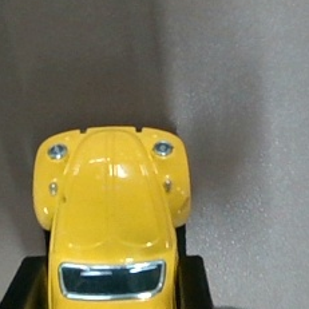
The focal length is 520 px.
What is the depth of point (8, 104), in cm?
16.0
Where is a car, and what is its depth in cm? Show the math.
Position in the image: (114, 277)
Opposite edges: (47, 268), (177, 268)
Size in the image = 177 − 47 = 130 px
Real size ≈ 3.2 cm
Depth = focal length × real size / size in the image = 520 × 3.2 / 130 = 12.8 cm
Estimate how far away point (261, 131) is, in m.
0.163
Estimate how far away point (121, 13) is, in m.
0.156
